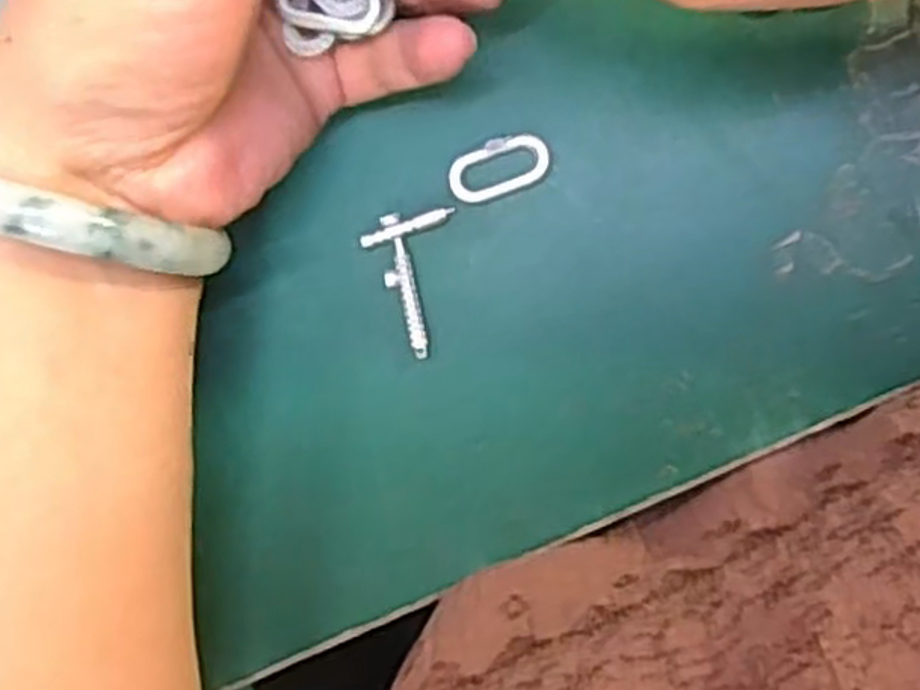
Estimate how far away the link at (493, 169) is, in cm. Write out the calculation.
Opposite edges: (447, 183), (550, 152)
Physical size: about 2.8 cm
Size in the image = sqrt((550 - 447)^2 + (183 - 152)^2) = 108 px
Focal length: about 1030 px
Distance = focal length * physical size / size in the image = 1030 * 2.8 / 108 = 26.7 cm
